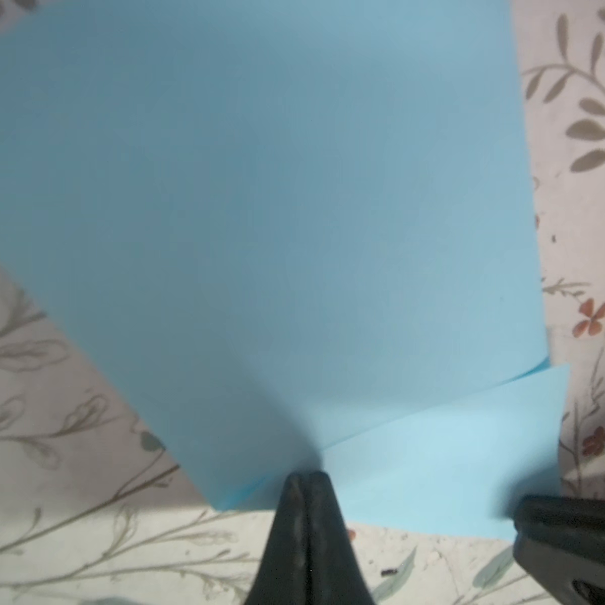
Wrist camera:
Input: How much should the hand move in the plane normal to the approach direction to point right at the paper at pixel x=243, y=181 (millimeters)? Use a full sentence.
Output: The sideways and vertical offset from the gripper's axis to the paper at pixel x=243, y=181 is 12 millimeters left and 77 millimeters up.
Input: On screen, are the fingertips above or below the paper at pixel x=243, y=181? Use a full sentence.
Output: In the picture, the fingertips are below the paper at pixel x=243, y=181.
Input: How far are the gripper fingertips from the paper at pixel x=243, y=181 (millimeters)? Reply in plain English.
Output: Straight-line range from the fingertips to the paper at pixel x=243, y=181: 79 millimeters.
